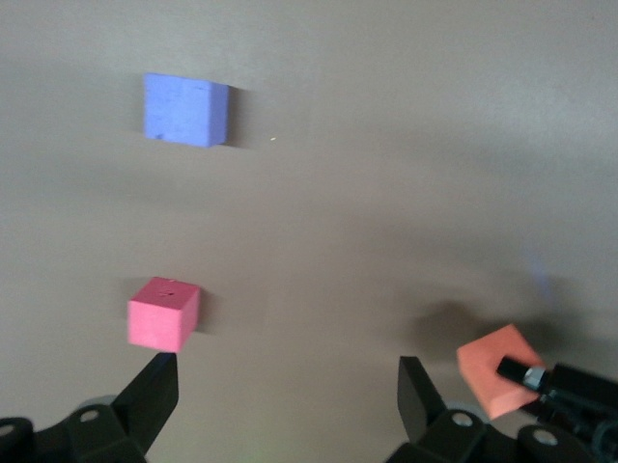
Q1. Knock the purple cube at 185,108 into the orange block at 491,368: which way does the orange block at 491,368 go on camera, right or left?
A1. right

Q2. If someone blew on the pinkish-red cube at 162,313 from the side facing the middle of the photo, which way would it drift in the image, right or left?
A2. left

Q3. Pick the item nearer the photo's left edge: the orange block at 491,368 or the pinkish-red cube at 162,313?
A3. the pinkish-red cube

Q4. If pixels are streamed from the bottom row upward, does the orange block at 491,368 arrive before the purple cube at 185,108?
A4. yes

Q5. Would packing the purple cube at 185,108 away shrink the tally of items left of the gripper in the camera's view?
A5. yes

